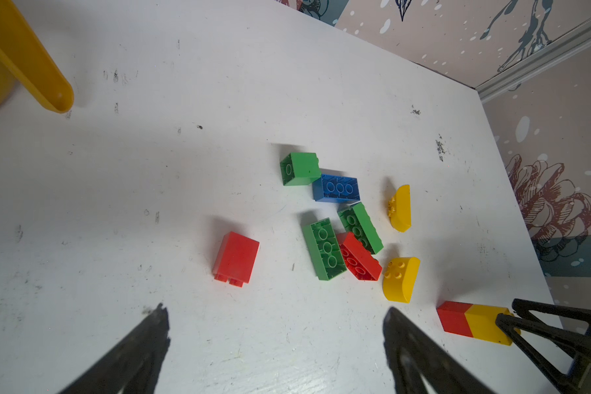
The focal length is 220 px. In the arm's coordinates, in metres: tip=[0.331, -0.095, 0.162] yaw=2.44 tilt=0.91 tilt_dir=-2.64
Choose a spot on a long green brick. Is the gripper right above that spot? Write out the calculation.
Long green brick: at (353, 216)
Going straight down, the gripper lands at: (211, 297)
Offset right in the image ≈ 0.172 m
Offset up in the image ≈ 0.089 m
Image right, in the arm's axes = (cos(yaw), sin(yaw)) = (cos(2.44), sin(2.44)) = (-0.764, 0.645)
Image up, in the arm's axes = (-sin(yaw), cos(yaw)) = (-0.645, -0.764)
Move = offset right × image right + offset up × image up = 0.172 × (-0.764, 0.645) + 0.089 × (-0.645, -0.764) = (-0.189, 0.043) m
Goal = tip + move = (0.331, -0.095) + (-0.189, 0.043) = (0.142, -0.052) m
Distance to move = √((-0.189)² + 0.043²) = 0.194 m
Lined up (within 0.02 m)? 0.194 ≥ 0.02, so no
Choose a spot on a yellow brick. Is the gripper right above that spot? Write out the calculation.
Yellow brick: at (401, 271)
Going straight down, the gripper lands at: (211, 297)
Offset right in the image ≈ 0.246 m
Offset up in the image ≈ 0.025 m
Image right, in the arm's axes = (cos(yaw), sin(yaw)) = (cos(2.44), sin(2.44)) = (-0.764, 0.645)
Image up, in the arm's axes = (-sin(yaw), cos(yaw)) = (-0.645, -0.764)
Move = offset right × image right + offset up × image up = 0.246 × (-0.764, 0.645) + 0.025 × (-0.645, -0.764) = (-0.204, 0.140) m
Goal = tip + move = (0.331, -0.095) + (-0.204, 0.140) = (0.127, 0.045) m
Distance to move = √((-0.204)² + 0.140²) = 0.247 m
Lined up (within 0.02 m)? 0.247 ≥ 0.02, so no
